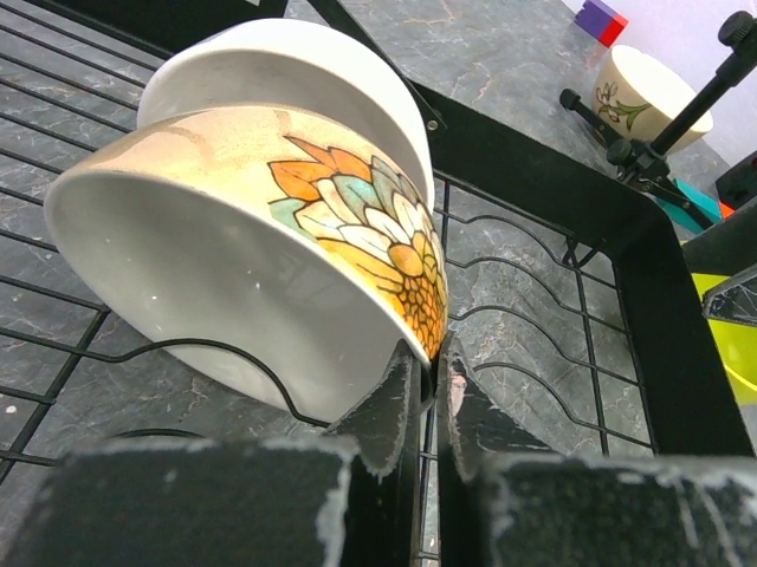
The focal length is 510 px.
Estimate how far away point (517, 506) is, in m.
0.031
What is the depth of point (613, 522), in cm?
3.1
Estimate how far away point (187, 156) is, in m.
0.104
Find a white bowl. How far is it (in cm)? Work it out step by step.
Pixel: (275, 62)
Edges: (170, 59), (425, 131)
Size in the image = √((425 - 170)² + (131 - 59)²) = 265 px
Physical size ≈ 8.1 cm
Distance from the camera = focal length · physical size / size in the image = 510 · 8.1 / 265 = 15.6 cm
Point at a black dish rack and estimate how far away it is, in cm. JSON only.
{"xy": [516, 188], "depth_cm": 34.7}
